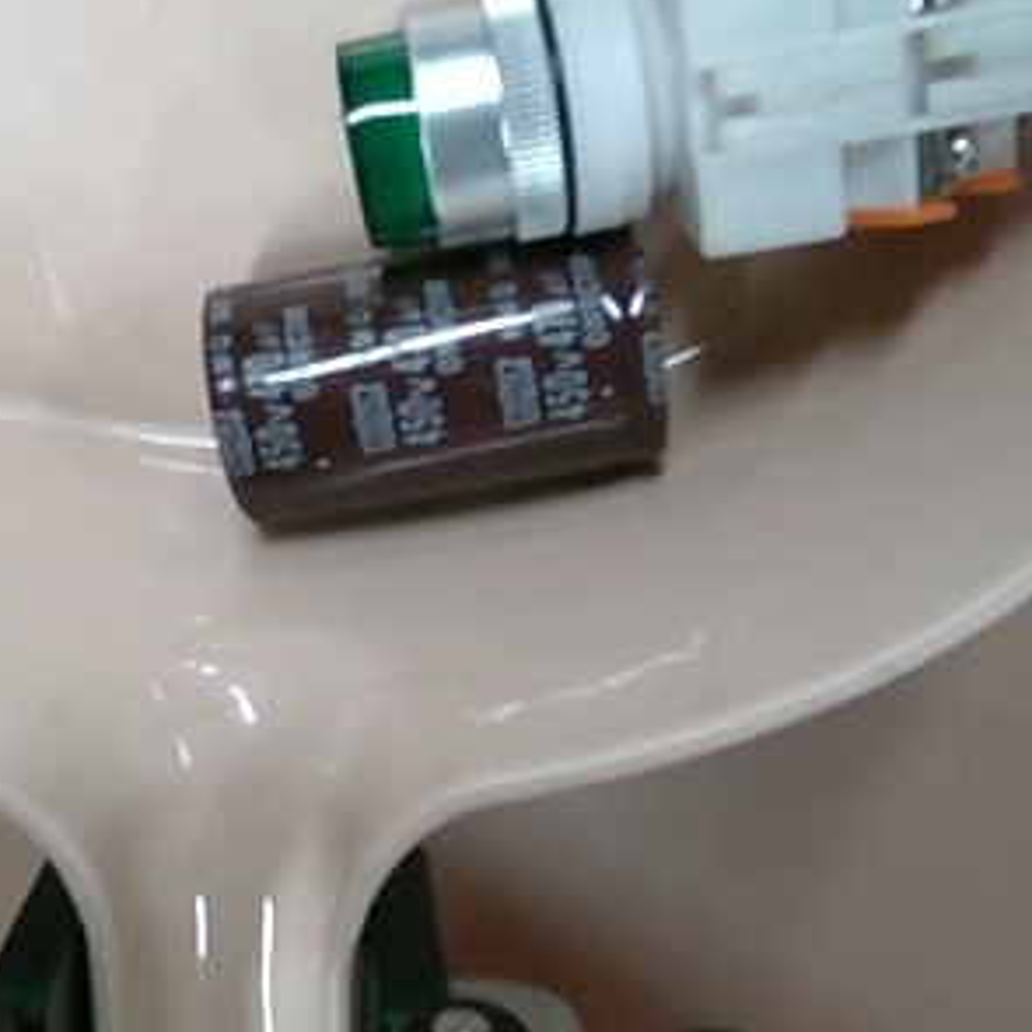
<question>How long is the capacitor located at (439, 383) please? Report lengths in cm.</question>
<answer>~5.5 centimetres.</answer>
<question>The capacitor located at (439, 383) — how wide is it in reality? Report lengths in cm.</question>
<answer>~3.0 centimetres.</answer>
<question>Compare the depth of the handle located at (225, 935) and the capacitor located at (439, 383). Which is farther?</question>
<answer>The capacitor.</answer>
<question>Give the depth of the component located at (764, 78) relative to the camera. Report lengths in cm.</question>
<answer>~14.2 centimetres.</answer>
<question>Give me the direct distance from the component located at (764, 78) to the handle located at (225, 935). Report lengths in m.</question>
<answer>~0.104 metres.</answer>
